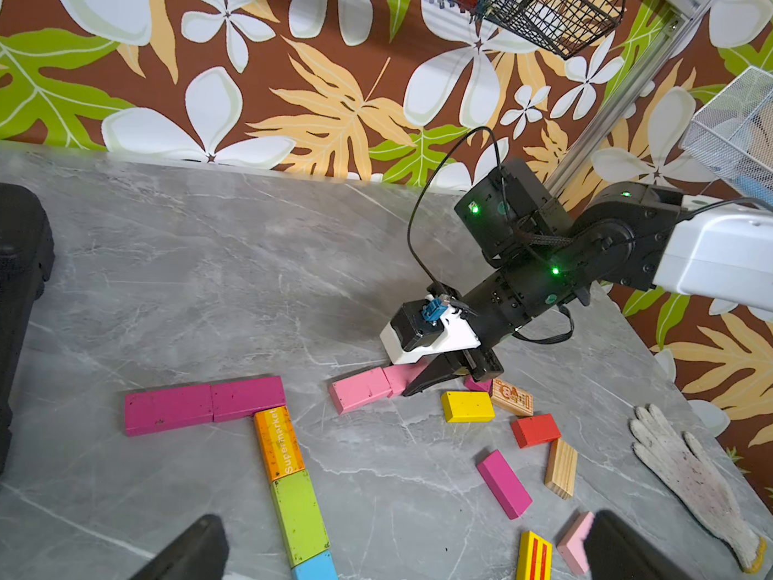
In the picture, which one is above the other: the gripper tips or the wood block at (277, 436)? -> The wood block at (277, 436)
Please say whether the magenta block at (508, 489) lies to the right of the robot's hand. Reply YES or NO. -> YES
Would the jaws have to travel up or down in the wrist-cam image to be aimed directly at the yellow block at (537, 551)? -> Down
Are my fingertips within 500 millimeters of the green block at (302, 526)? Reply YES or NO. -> YES
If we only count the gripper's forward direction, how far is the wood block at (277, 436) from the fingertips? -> ~184 millimeters
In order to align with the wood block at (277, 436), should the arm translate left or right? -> Left
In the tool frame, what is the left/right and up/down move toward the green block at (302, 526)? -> Left by 80 millimeters / down by 176 millimeters
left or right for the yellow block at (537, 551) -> Right
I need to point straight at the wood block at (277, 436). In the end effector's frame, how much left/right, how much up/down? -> Left by 111 millimeters / down by 137 millimeters
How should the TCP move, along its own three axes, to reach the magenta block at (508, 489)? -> Right by 109 millimeters / down by 230 millimeters / forward by 212 millimeters
